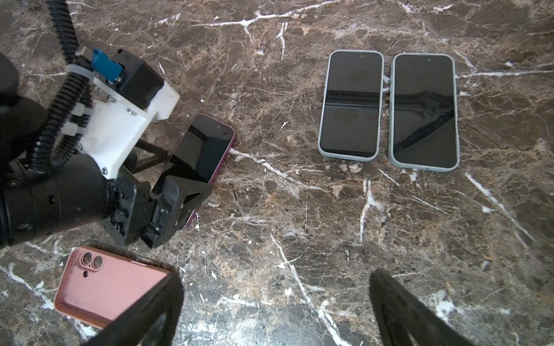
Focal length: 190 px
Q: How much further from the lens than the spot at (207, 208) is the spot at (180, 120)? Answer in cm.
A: 4.0
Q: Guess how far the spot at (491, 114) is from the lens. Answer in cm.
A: 23.9
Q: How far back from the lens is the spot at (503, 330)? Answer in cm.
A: 18.8
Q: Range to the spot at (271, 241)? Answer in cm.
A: 23.7
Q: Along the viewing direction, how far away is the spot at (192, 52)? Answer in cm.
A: 32.8
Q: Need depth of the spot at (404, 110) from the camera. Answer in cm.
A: 24.4
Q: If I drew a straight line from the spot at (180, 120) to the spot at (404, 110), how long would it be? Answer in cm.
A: 31.3
